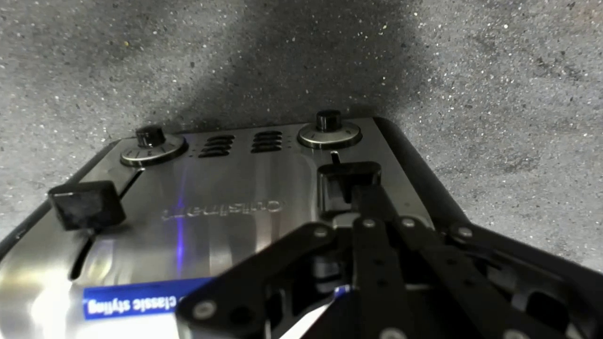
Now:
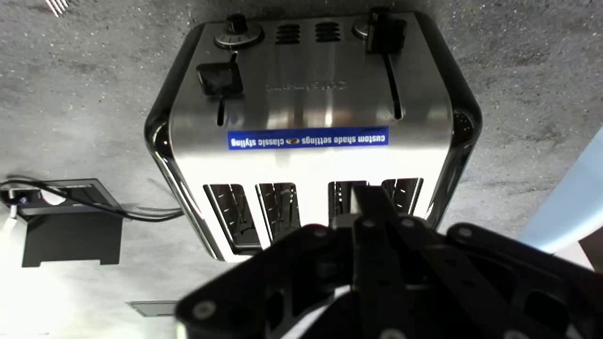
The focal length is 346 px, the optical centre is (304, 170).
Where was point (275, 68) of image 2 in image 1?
[186, 187]
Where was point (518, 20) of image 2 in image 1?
[495, 122]
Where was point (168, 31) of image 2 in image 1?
[79, 150]
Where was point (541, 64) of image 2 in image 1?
[533, 170]
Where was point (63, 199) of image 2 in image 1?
out of view
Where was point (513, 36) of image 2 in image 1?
[493, 140]
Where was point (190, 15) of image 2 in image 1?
[105, 130]
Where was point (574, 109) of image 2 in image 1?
[583, 221]
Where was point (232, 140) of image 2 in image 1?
[91, 303]
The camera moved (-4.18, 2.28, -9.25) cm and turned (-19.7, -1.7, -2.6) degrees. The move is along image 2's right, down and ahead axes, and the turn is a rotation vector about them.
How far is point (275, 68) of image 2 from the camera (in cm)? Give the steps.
In image 1: (186, 187)
Lens distortion: small
Corrected for the turn = (186, 187) rotated by (19.7, 1.7, 2.6) degrees = (194, 60)
Disparity in x = 194 - 275 = -81 px
Pixels from centre = 194 - 304 = -110 px
Depth = (focal length * move right - pixels from centre * move ahead) / disparity = (346 * (-4.18) - (-110) * (-9.25)) / (-81) = (-1446.28 - 1017.5) / (-81) = -2463.78 / (-81) = 30.4 cm
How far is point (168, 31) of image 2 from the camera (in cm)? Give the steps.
In image 1: (79, 150)
Lens distortion: small
Corrected for the turn = (79, 150) rotated by (19.7, 1.7, 2.6) degrees = (78, 14)
Disparity in x = 78 - 168 = -90 px
Pixels from centre = 78 - 304 = -226 px
Depth = (focal length * move right - pixels from centre * move ahead) / disparity = (346 * (-4.18) - (-226) * (-9.25)) / (-90) = (-1446.28 - 2090.5) / (-90) = -3536.78 / (-90) = 39.3 cm
